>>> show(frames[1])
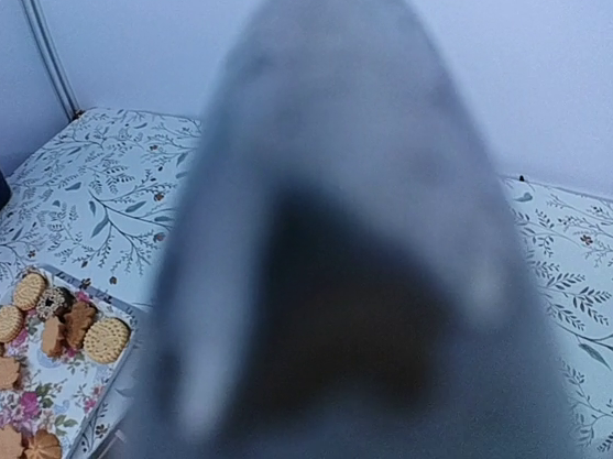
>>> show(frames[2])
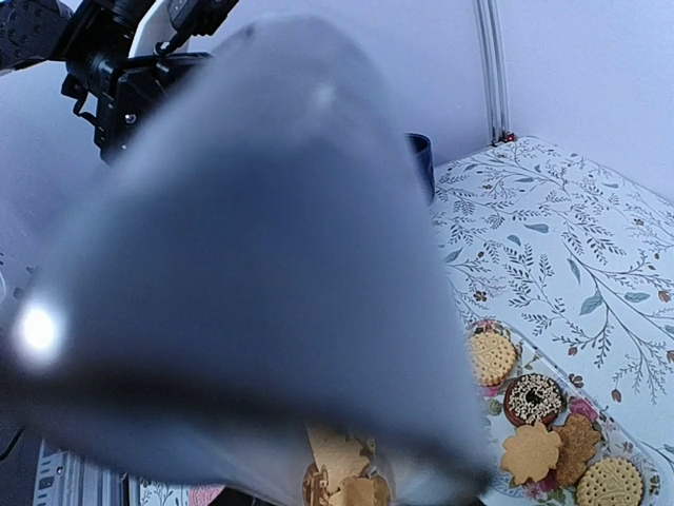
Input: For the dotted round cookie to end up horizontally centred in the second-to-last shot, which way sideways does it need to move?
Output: right
